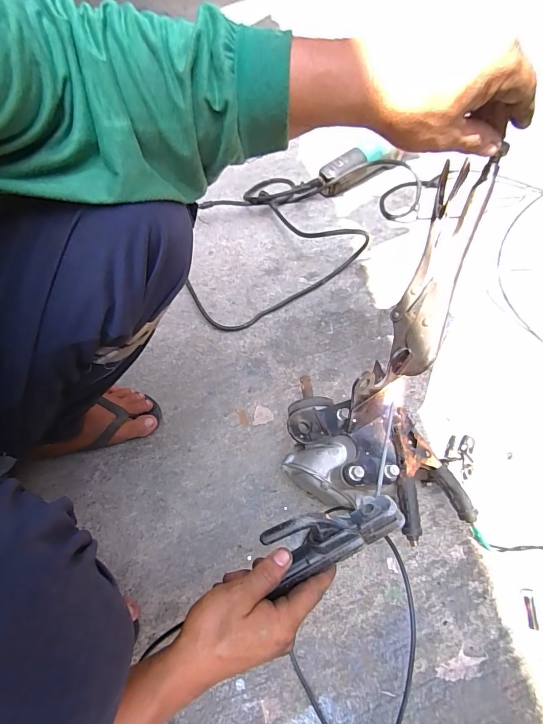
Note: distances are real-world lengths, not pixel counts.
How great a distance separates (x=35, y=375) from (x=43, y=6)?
25.0cm

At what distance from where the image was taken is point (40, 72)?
0.848ft

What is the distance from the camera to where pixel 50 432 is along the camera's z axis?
49.1 cm

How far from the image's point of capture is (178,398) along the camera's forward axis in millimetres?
636

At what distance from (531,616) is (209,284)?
0.75m

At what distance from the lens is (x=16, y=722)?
0.386 feet

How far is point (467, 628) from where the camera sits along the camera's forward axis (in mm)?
445

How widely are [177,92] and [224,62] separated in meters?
0.04

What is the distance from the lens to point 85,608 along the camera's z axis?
0.496 feet

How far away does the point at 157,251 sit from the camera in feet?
1.06

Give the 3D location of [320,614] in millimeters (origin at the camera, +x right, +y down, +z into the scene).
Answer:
(63, 337, 449)

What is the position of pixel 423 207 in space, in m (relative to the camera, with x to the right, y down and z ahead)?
(0.321, -0.315, 0.905)

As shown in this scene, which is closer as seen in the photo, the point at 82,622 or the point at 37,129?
the point at 82,622

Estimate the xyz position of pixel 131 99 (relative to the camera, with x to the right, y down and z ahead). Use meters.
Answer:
(-0.100, -0.177, 0.295)

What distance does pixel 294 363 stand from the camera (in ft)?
2.22

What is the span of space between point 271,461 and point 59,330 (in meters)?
0.36

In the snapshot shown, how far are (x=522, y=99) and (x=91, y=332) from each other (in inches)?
15.13

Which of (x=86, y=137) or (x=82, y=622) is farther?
(x=86, y=137)

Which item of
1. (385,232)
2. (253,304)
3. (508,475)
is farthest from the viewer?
(385,232)

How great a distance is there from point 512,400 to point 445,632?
1.265 ft

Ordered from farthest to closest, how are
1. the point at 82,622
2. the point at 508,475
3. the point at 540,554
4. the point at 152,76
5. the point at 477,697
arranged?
the point at 508,475
the point at 540,554
the point at 477,697
the point at 152,76
the point at 82,622

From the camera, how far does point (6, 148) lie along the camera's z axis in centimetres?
26.2
